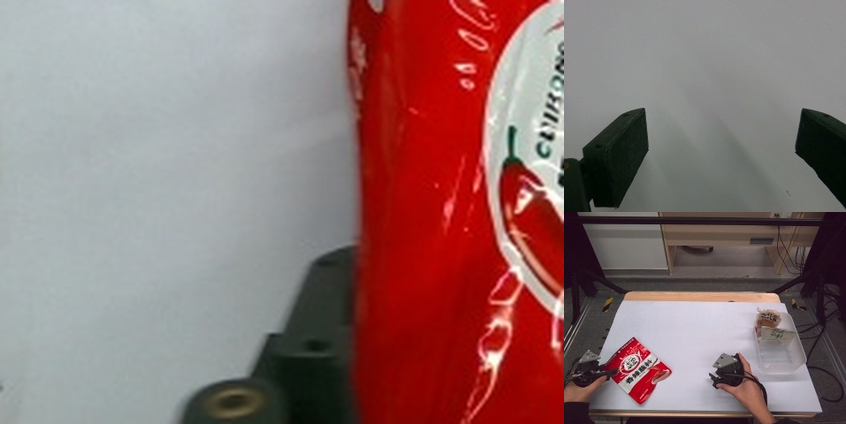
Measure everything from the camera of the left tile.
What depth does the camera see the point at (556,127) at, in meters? Roughly 0.130 m from the viewpoint.
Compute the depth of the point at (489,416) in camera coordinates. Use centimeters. The depth is 10.9 cm.
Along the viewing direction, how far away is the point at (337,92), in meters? About 0.157 m from the camera.
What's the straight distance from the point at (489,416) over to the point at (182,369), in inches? Best guess: 2.4 in.
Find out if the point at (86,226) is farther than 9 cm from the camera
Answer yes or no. Yes.
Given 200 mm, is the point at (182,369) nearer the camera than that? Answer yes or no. Yes.
